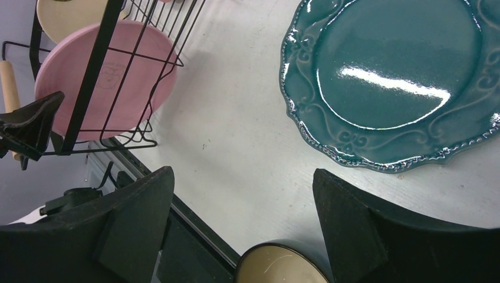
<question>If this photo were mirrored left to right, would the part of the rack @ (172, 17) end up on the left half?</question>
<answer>No.</answer>
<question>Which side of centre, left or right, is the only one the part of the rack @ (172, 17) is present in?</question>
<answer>Left.</answer>
